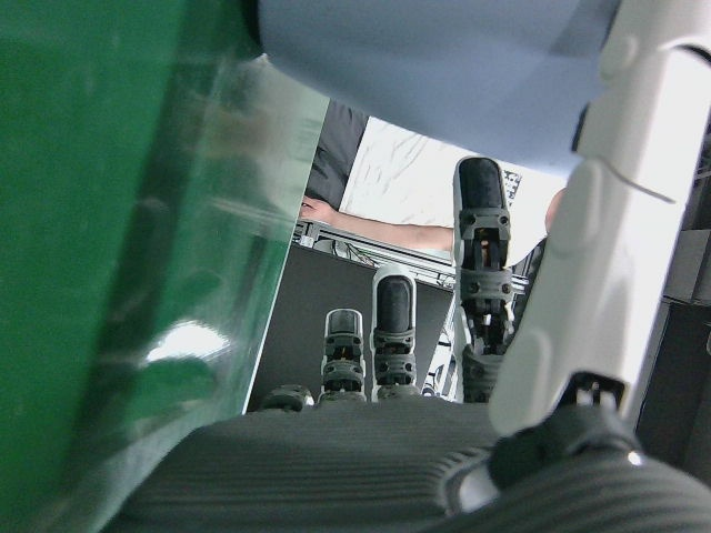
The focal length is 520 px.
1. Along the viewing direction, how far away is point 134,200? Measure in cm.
About 9.6 cm.
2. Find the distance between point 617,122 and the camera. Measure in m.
The camera is 0.076 m from point 617,122.
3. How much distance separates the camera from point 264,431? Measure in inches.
About 4.0 in.
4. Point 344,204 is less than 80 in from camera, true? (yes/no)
yes
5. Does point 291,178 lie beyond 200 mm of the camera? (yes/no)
yes
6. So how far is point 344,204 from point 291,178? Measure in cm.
I'd say 129.0 cm.
